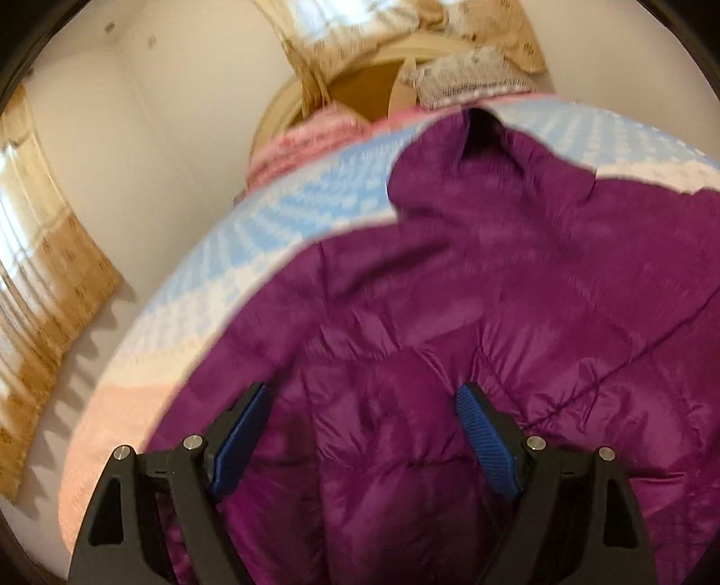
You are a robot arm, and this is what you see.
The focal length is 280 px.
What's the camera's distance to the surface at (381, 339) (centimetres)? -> approx. 14.5 cm
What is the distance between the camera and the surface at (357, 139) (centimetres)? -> approx. 98.8 cm
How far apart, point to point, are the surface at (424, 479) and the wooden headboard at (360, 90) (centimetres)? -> approx. 166.2 cm
